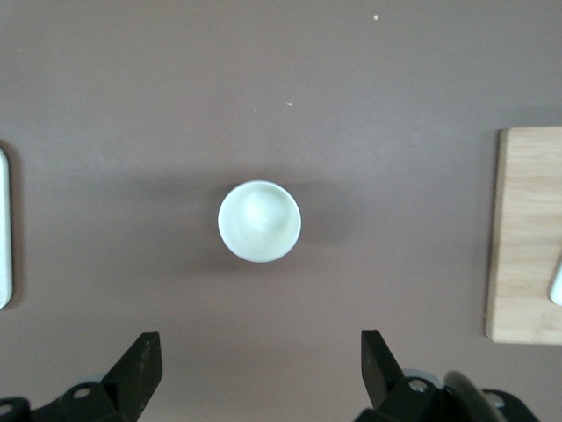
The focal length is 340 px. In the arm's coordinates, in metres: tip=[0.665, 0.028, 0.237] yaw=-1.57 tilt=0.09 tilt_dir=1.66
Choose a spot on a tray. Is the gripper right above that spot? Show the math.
Tray: at (3, 228)
Going straight down, the gripper lands at: (285, 255)
Error right in the picture ≈ -0.357 m
Error up in the picture ≈ 0.012 m
Picture right, in the arm's axes = (cos(yaw), sin(yaw)) = (cos(-1.57), sin(-1.57)) = (0.001, -1.000)
Picture up, in the arm's axes = (-sin(yaw), cos(yaw)) = (1.000, 0.001)
Move = error right × picture right + error up × picture up = -0.357 × (0.001, -1.000) + 0.012 × (1.000, 0.001) = (0.012, 0.357) m
Goal = tip + move = (0.665, 0.028) + (0.012, 0.357) = (0.677, 0.385) m
Distance to move = √(0.012² + 0.357²) = 0.357 m
Lined up (within 0.02 m)? 0.357 ≥ 0.02, so no
